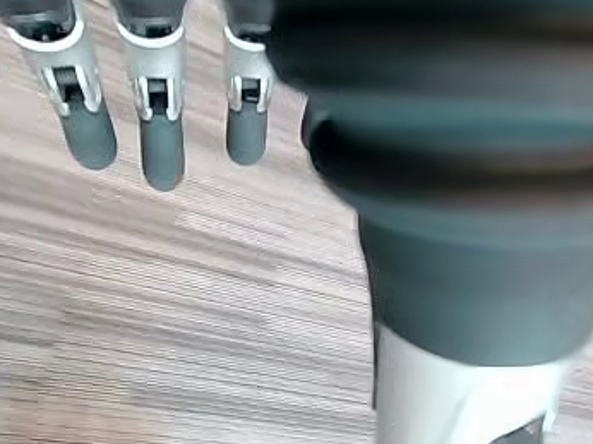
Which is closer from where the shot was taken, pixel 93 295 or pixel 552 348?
pixel 552 348

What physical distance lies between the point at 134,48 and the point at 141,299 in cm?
43.7

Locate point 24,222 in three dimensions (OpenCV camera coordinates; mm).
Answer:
(-265, 0, 486)

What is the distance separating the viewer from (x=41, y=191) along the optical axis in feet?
1.624

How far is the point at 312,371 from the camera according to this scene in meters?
0.628

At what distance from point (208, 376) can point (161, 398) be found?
5.6 centimetres

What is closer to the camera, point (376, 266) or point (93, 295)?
point (376, 266)

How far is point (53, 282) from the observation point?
19.47 inches

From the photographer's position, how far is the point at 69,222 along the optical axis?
0.505 meters

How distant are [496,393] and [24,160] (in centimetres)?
50.8

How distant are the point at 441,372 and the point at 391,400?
2.8cm

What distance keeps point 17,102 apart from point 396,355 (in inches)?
20.15

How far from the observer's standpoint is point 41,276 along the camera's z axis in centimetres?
48.9

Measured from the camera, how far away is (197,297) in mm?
564

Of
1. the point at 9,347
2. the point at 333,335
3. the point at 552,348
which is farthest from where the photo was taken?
the point at 333,335

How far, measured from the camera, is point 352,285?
663 millimetres

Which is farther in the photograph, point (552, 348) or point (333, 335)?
point (333, 335)

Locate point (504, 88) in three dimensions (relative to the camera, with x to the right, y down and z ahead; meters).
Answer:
(0.020, -0.013, 0.055)

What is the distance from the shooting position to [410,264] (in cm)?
7.2

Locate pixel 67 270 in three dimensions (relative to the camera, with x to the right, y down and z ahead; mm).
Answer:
(-230, 48, 502)

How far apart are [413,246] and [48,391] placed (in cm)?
51.7

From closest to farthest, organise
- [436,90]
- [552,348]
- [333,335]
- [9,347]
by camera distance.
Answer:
[436,90], [552,348], [9,347], [333,335]

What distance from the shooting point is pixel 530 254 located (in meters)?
0.065
